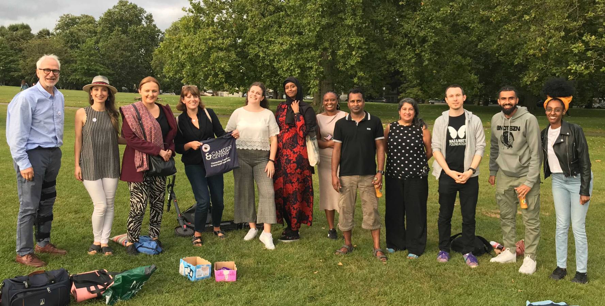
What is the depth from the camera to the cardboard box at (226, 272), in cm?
445.7
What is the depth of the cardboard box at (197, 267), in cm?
448.8
